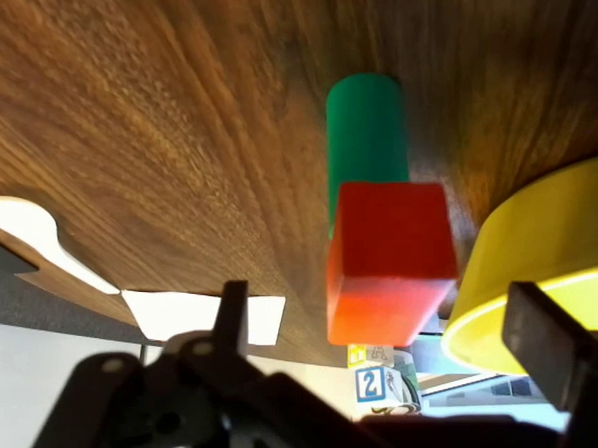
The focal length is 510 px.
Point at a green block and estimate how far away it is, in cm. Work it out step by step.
Pixel: (367, 133)
Endpoints: (327, 156), (407, 154)
Size in pixels = √((407 − 327)² + (156 − 154)²) = 80 px
Actual size ≈ 2.8 cm
Depth = focal length × actual size ÷ size in pixels = 510 × 2.8 ÷ 80 = 17.9 cm
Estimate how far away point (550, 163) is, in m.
0.236
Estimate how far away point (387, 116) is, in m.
0.178
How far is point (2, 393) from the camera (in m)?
1.522
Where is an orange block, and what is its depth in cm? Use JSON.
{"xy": [392, 238], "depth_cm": 14.4}
